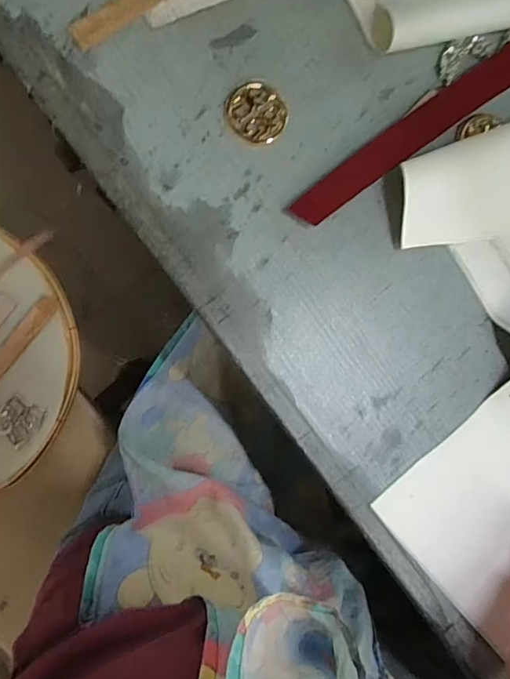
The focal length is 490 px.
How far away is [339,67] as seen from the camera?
38.4 centimetres

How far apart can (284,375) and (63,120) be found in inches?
9.64

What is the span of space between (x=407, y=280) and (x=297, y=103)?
160mm

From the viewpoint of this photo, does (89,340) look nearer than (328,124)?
No

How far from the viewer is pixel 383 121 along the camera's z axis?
1.259 feet

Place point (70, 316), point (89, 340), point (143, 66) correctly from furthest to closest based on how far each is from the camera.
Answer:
point (89, 340), point (70, 316), point (143, 66)

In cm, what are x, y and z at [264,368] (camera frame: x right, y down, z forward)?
(0.7, 2.2, 36.6)

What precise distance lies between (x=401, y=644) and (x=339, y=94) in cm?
55.0

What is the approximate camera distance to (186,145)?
36.4 cm

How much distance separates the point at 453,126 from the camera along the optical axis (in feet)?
1.258

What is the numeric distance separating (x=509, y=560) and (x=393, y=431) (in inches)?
5.29

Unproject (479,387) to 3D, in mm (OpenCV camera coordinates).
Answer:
(177, 38, 384)

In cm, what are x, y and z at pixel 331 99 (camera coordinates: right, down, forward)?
(5.9, -18.6, 38.2)

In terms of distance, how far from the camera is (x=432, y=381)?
37.9cm

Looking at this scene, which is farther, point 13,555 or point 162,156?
point 13,555

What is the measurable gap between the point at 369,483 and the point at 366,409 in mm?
56

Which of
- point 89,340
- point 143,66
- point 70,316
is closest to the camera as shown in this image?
point 143,66

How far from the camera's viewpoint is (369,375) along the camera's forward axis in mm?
375

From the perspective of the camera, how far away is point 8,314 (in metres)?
0.551

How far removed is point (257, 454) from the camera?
67.5cm

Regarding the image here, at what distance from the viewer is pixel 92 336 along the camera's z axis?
104.8cm

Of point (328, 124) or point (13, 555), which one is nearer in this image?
point (328, 124)

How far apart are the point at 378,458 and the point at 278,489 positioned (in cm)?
31.7
